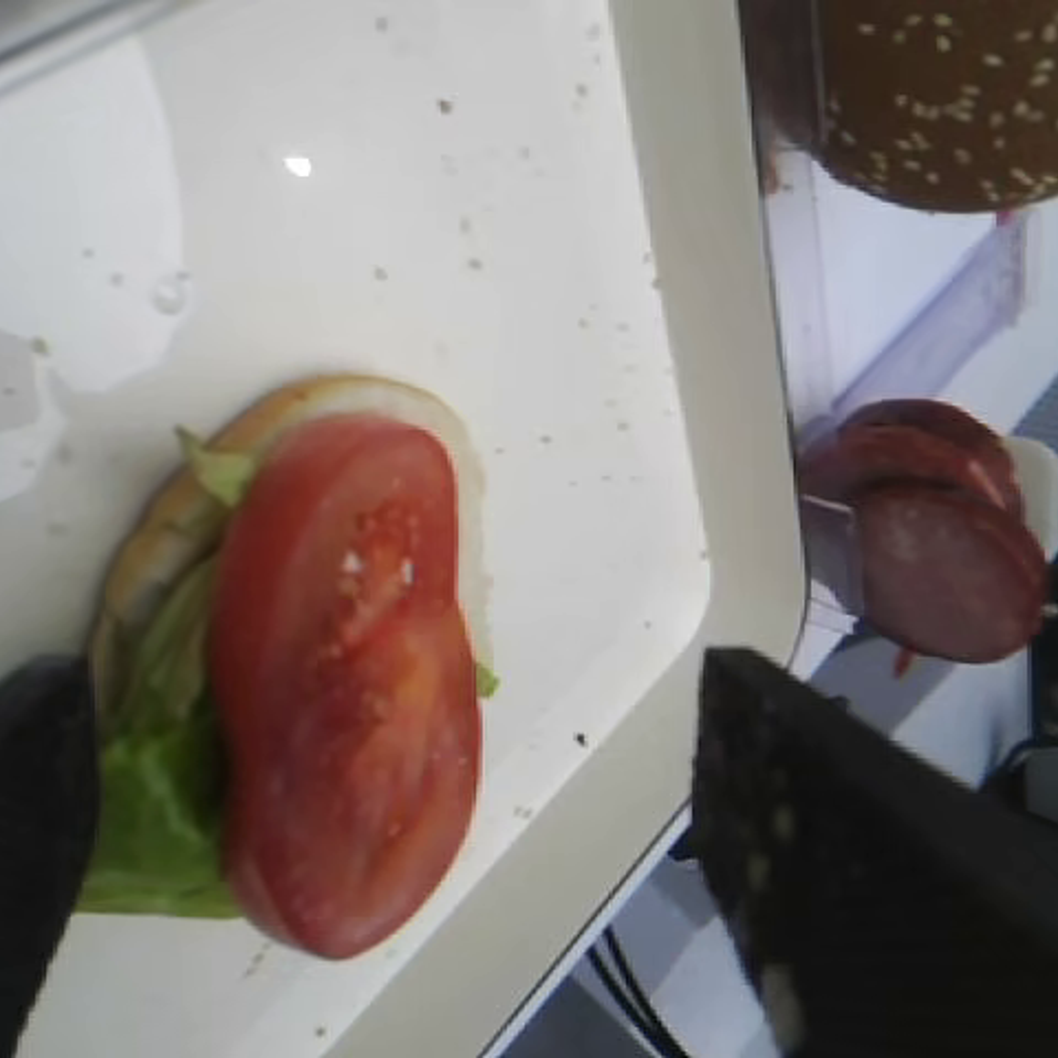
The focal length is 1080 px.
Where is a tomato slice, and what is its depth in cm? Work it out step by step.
Pixel: (336, 644)
Opposite edges: (322, 419), (365, 949)
Apparent size = sqrt((365 - 322)^2 + (949 - 419)^2) = 532 px
Real size: about 8.9 cm
Depth = focal length * real size / apparent size = 1080 * 8.9 / 532 = 18.1 cm
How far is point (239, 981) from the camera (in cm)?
22.2
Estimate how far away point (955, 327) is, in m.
0.37
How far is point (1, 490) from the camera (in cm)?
16.0
